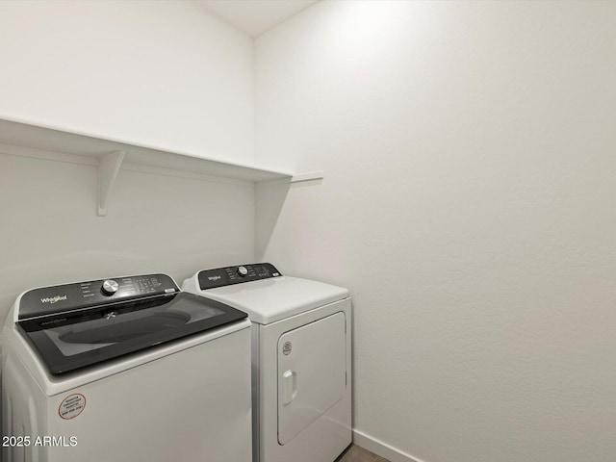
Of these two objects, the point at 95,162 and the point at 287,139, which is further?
the point at 287,139

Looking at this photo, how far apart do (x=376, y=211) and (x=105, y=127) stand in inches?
58.8

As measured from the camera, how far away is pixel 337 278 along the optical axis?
1818mm

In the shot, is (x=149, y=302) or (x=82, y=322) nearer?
(x=82, y=322)

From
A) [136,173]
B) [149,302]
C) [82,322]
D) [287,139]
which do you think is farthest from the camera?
[287,139]

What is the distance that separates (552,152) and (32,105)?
2212 mm

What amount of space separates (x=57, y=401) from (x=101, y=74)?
1529 millimetres

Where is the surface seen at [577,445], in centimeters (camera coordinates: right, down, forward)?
(103, 82, 113)

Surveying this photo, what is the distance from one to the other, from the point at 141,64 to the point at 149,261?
1109mm

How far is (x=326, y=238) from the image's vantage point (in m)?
1.87

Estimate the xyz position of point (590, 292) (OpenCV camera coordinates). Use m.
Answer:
(1.06, 0.23, 1.11)

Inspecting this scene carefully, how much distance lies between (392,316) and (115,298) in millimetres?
1355

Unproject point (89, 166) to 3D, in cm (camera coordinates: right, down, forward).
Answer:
(-108, -32, 146)

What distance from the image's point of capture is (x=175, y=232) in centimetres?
180

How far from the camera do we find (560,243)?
116 centimetres

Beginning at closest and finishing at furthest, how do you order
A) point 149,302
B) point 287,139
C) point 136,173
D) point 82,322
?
1. point 82,322
2. point 149,302
3. point 136,173
4. point 287,139

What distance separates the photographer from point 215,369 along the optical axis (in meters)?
1.04

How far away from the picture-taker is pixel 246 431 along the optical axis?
1155mm

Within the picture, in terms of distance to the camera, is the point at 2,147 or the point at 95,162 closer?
the point at 2,147

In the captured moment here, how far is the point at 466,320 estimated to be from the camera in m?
1.37

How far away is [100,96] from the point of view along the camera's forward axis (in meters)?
1.51

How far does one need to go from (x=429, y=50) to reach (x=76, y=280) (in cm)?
205

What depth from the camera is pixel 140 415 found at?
0.85 meters
